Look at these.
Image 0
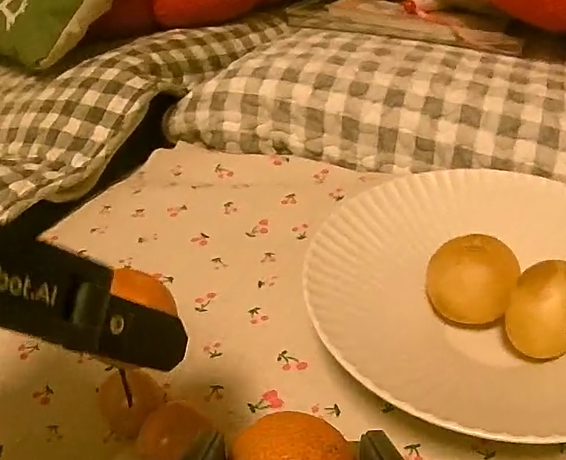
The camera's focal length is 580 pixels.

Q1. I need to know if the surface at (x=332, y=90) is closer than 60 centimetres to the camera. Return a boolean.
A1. true

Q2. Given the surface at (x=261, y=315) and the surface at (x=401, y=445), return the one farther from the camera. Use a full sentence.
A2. Of the surface at (x=261, y=315) and the surface at (x=401, y=445), the one sitting further away is the surface at (x=261, y=315).

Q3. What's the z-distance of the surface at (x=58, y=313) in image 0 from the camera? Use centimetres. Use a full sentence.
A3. The photo places the surface at (x=58, y=313) in image 0 at a depth of 10.7 centimetres.

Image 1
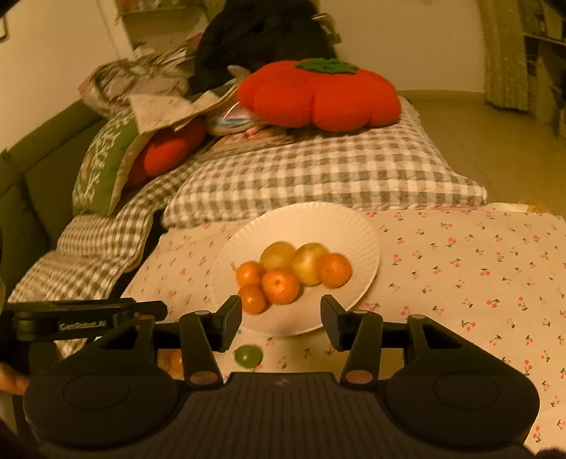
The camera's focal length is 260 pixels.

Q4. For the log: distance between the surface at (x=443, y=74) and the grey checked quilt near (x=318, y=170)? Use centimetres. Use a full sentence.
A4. A straight line from the surface at (x=443, y=74) to the grey checked quilt near (x=318, y=170) would be 203.9 centimetres long.

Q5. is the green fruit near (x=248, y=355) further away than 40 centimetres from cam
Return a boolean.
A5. false

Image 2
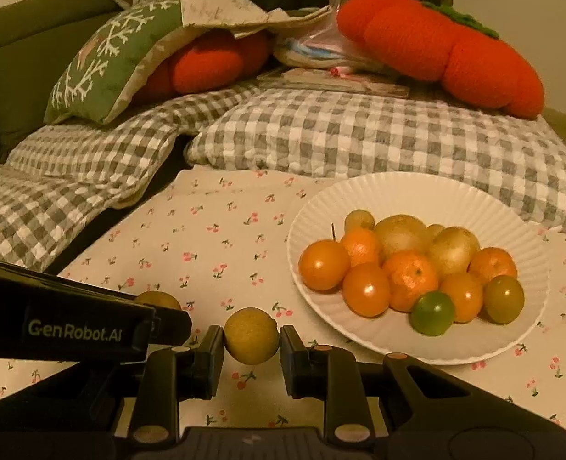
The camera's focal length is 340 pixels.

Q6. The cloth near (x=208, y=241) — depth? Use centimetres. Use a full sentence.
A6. The range from the camera to the cloth near (x=208, y=241) is 33.3 centimetres.

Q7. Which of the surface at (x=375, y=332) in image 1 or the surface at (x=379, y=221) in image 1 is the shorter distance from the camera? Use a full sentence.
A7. Of the surface at (x=375, y=332) in image 1 and the surface at (x=379, y=221) in image 1, nearest the camera position is the surface at (x=375, y=332) in image 1.

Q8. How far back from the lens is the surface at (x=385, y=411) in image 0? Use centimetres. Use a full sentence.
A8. The depth at the surface at (x=385, y=411) in image 0 is 26.3 centimetres.

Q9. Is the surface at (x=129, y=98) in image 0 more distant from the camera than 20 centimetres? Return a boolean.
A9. true

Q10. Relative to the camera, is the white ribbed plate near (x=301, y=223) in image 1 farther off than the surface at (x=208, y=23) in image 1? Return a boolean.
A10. false

